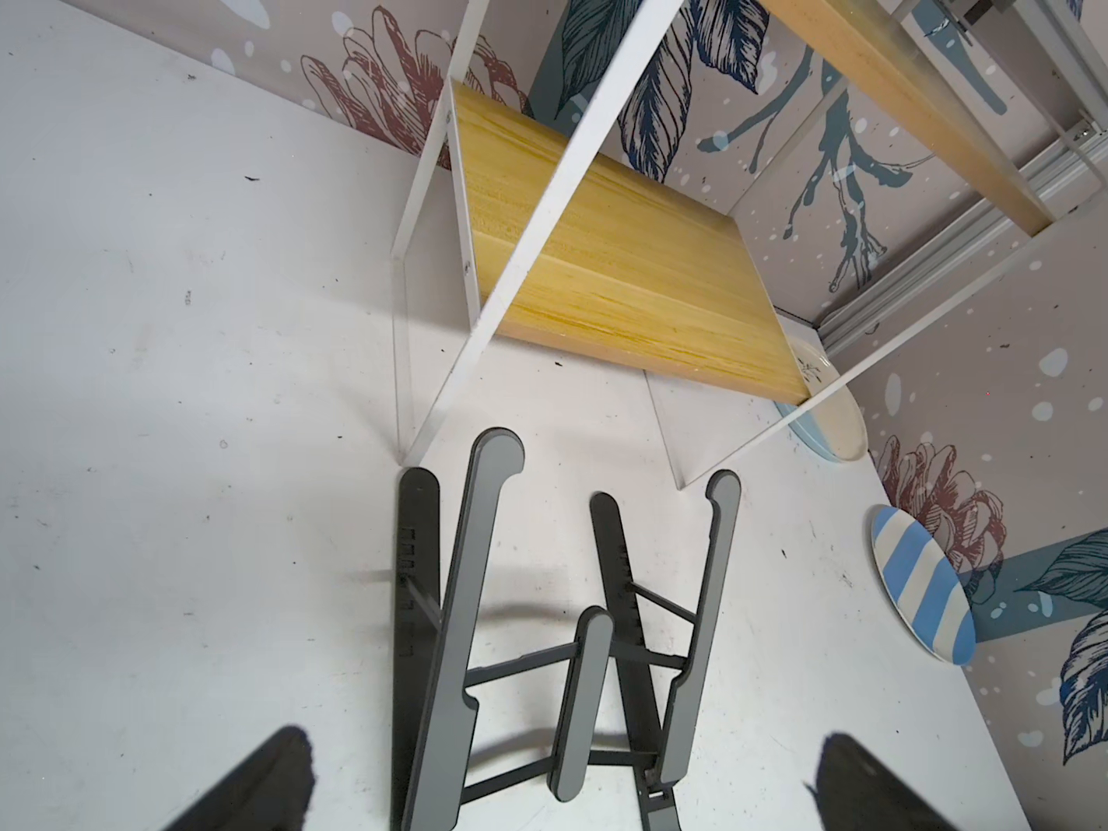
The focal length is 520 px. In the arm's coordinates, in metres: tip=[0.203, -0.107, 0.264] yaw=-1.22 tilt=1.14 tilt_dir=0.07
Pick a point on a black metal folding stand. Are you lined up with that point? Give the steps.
Black metal folding stand: pixel (436, 711)
Going straight down, the gripper lands at: (321, 805)
Offset right in the image ≈ 0.035 m
Offset up in the image ≈ 0.036 m
Image right, in the arm's axes = (cos(yaw), sin(yaw)) = (cos(-1.22), sin(-1.22)) = (0.344, -0.939)
Image up, in the arm's axes = (-sin(yaw), cos(yaw)) = (0.939, 0.344)
Move = offset right × image right + offset up × image up = 0.035 × (0.344, -0.939) + 0.036 × (0.939, 0.344) = (0.046, -0.020) m
New position = tip + move = (0.203, -0.107) + (0.046, -0.020) = (0.249, -0.127) m
Distance to move = √(0.046² + (-0.020)²) = 0.050 m
Lined up (within 0.02 m)? 0.050 ≥ 0.02, so no
